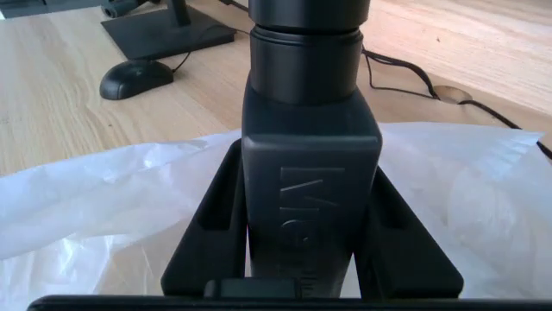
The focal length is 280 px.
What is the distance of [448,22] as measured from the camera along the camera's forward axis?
0.31 meters

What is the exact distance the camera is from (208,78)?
36.9 cm

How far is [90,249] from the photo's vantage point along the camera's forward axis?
0.20 m

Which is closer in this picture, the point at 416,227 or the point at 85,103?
the point at 416,227

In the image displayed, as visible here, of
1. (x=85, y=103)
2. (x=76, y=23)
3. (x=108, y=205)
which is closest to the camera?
(x=108, y=205)

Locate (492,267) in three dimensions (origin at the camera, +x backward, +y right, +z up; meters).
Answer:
(-0.168, 0.131, -0.068)

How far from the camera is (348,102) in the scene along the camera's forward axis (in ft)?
0.26

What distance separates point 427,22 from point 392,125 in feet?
0.47

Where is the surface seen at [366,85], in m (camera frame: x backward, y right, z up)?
(-0.359, 0.118, 0.088)

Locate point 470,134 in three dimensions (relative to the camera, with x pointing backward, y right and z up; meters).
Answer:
(-0.283, 0.199, 0.021)

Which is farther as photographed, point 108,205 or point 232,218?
point 108,205

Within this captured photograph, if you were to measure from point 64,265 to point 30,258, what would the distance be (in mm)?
26

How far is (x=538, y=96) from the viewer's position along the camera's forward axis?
28.4 cm

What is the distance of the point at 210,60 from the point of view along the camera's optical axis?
40.6cm

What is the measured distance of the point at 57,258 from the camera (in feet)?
0.63

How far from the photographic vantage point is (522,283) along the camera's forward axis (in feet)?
0.52

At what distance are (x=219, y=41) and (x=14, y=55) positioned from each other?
0.30 metres

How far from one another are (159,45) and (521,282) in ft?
1.56

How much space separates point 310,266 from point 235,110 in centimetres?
24.4

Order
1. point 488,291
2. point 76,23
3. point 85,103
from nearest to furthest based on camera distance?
1. point 488,291
2. point 85,103
3. point 76,23

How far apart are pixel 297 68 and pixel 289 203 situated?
3.6 centimetres

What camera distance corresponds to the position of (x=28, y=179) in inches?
9.54

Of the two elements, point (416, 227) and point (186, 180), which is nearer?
point (416, 227)
